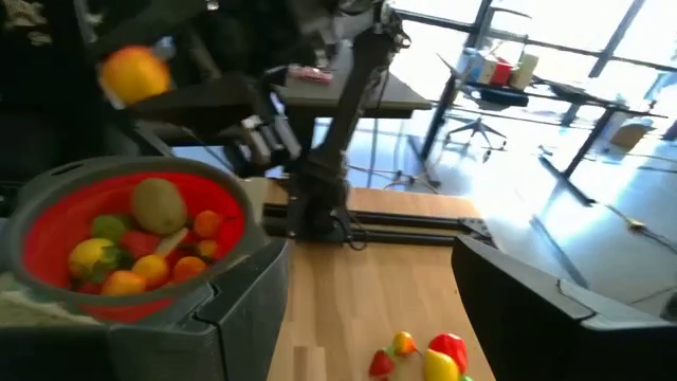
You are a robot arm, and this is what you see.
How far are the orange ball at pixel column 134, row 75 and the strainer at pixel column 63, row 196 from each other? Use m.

Estimated: 0.235 meters.

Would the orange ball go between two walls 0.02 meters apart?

nope

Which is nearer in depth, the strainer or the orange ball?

The orange ball, by the look of it.

